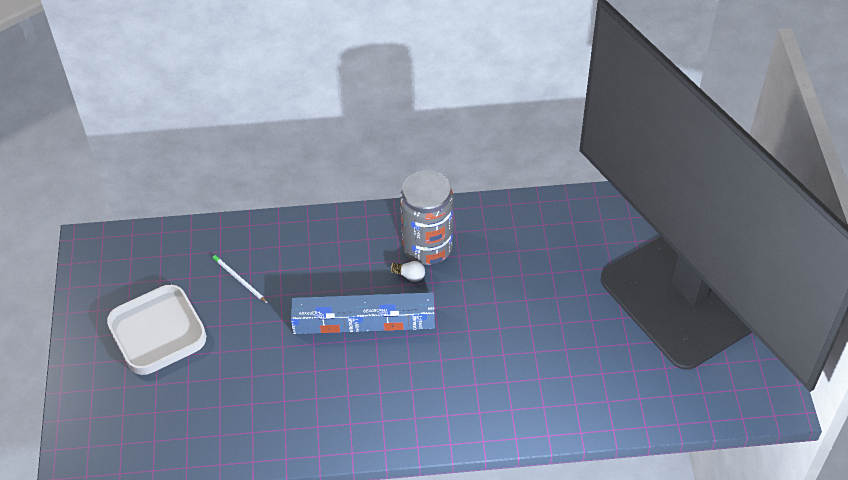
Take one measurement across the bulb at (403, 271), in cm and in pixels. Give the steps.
Physical size ≈ 5.4 cm
Edge pixels: (391, 271), (424, 271)
Size in the image = 424 - 391 = 33 px
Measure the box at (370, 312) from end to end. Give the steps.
Physical size ≈ 21.8 cm
Edge pixels: (291, 316), (433, 310)
Size in the image = sqrt((433 - 291)^2 + (316 - 310)^2) = 142 px
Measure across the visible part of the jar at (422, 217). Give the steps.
Physical size ≈ 7.9 cm
Edge pixels: (401, 217), (452, 217)
Size in the image = 452 - 401 = 51 px
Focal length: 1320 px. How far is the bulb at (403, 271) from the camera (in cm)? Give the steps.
Depth = focal length * physical size / size in the image = 1320 * 5.4 / 33 = 216.0 cm
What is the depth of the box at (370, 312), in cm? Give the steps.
Depth = focal length * physical size / size in the image = 1320 * 21.8 / 142 = 202.6 cm
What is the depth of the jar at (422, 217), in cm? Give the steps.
Depth = focal length * physical size / size in the image = 1320 * 7.9 / 51 = 204.5 cm
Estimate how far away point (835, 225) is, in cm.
163.0
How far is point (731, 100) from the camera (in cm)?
341.4
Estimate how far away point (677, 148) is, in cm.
186.8
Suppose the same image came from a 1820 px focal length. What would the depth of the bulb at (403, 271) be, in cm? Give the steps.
Depth = focal length * physical size / size in the image = 1820 * 5.4 / 33 = 297.8 cm
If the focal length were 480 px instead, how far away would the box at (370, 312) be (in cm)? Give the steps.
Depth = focal length * physical size / size in the image = 480 * 21.8 / 142 = 73.7 cm
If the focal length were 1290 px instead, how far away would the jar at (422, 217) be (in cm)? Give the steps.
Depth = focal length * physical size / size in the image = 1290 * 7.9 / 51 = 199.8 cm
